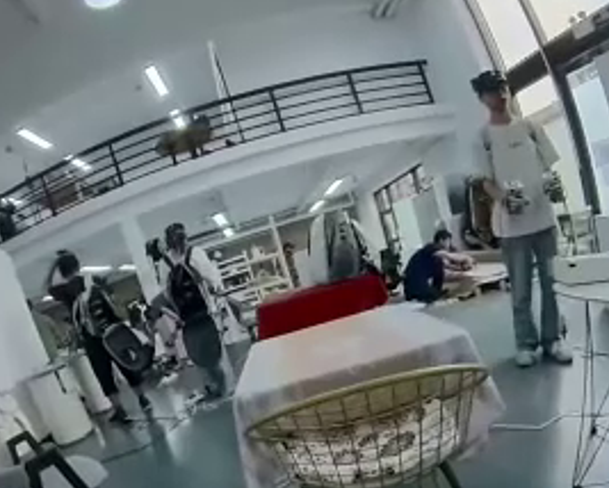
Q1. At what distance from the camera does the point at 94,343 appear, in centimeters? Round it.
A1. 289 cm

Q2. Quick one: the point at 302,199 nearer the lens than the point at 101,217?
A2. no

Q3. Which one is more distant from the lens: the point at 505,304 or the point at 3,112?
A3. the point at 3,112

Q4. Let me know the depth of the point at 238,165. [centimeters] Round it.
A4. 506 cm

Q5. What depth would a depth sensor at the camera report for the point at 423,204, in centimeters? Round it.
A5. 595 cm

